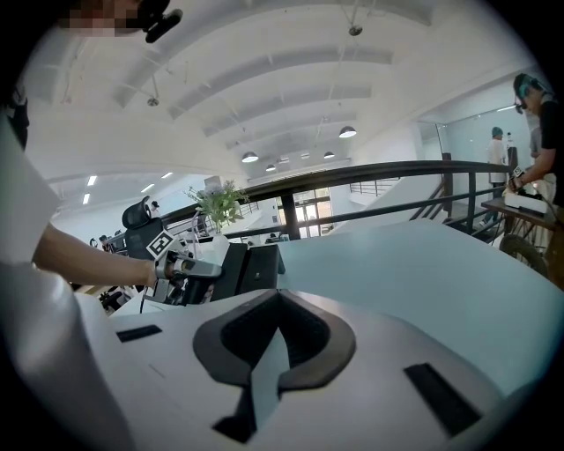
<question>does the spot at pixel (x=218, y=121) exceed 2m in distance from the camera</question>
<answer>Yes.</answer>
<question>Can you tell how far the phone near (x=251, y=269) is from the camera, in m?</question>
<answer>About 0.27m.</answer>
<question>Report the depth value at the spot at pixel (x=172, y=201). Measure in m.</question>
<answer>About 5.03m.</answer>
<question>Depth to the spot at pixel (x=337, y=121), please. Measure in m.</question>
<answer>About 4.28m.</answer>
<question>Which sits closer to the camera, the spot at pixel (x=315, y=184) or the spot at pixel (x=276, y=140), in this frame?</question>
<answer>The spot at pixel (x=315, y=184).</answer>
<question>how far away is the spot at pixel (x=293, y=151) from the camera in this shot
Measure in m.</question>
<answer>About 6.04m.</answer>
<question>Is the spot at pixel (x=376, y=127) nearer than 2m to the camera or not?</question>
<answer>No.</answer>
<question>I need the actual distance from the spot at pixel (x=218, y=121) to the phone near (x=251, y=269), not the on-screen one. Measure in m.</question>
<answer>About 5.08m.</answer>
